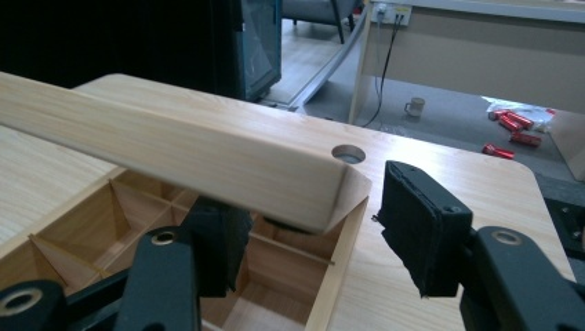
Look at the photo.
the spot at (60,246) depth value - 9 inches.
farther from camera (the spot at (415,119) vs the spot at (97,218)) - The spot at (415,119).
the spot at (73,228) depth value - 9 inches.
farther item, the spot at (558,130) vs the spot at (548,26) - The spot at (558,130).
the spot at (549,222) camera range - 14 inches.
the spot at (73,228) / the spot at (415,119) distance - 78 inches.
